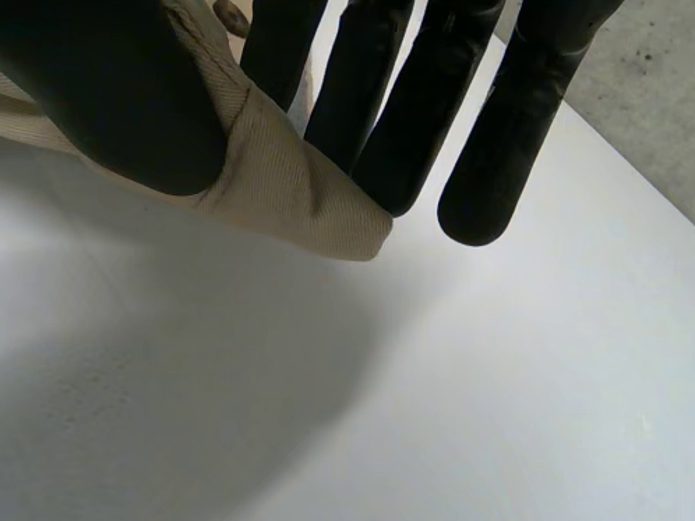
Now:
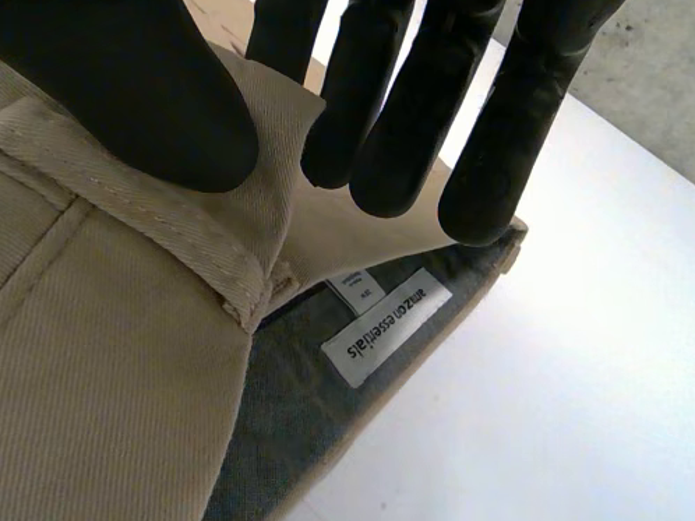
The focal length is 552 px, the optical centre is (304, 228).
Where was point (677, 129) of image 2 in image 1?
[684, 166]
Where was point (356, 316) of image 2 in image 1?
hidden
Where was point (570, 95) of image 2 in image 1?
[578, 115]
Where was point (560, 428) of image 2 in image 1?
[447, 356]
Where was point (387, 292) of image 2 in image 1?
hidden
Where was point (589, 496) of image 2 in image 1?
[456, 418]
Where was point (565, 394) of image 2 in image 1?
[466, 332]
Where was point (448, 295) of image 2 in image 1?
hidden
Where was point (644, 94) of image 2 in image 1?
[655, 126]
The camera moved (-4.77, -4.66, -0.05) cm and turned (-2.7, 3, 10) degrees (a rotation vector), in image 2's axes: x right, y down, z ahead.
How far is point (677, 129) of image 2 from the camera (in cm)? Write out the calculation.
Match in image 1: (684, 166)
Lens distortion: small
With the camera's turn undone = (684, 166) rotated by (2.7, -3, -10) degrees = (628, 81)
Disparity in x = 628 - 677 = -49 px
Pixels from centre = 628 - 304 = 324 px
Depth = (focal length * move right - pixels from centre * move ahead) / disparity = (552 * (-4.77) - 324 * (-0.05)) / (-49) = (-2633.04 - (-16.2)) / (-49) = -2616.84 / (-49) = 53.4 cm
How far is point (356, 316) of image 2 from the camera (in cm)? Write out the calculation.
Match in image 1: hidden, so can't triangulate
Estimated depth: about 19.4 cm
